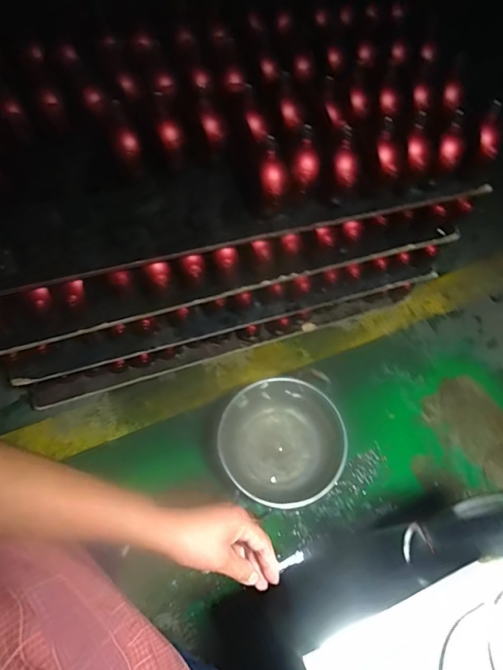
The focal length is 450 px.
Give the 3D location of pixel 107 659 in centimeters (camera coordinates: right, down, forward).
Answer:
(-13.2, 29.8, 40.6)

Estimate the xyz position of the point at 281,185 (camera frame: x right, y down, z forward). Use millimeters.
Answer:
(58, -286, 858)

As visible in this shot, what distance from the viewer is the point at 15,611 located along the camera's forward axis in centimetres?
28.4

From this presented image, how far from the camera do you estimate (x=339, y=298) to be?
4.188 ft

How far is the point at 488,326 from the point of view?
1.541m

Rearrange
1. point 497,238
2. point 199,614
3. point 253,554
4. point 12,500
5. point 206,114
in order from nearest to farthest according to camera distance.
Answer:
point 12,500
point 253,554
point 206,114
point 199,614
point 497,238

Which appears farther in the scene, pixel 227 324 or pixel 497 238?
pixel 497 238

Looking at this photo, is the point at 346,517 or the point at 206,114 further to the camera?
the point at 346,517

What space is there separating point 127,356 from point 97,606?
2.490 feet

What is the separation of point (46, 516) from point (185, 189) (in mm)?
709

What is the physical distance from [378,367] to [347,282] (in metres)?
0.390

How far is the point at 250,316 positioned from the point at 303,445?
395mm

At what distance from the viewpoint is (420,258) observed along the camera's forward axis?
47.89 inches

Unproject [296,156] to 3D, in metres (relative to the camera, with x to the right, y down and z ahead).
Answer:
(0.086, -0.335, 0.843)

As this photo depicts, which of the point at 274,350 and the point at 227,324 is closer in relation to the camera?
the point at 227,324

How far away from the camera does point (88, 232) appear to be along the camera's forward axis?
88.5 cm

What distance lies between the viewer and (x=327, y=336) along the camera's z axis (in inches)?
59.11

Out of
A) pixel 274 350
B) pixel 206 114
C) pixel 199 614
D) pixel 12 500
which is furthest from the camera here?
pixel 274 350

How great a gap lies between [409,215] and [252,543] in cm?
84.9

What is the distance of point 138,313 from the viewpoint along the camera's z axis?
100.3 centimetres

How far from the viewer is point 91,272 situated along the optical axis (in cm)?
85.4

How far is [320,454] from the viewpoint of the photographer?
1.265 meters

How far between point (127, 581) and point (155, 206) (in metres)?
0.930
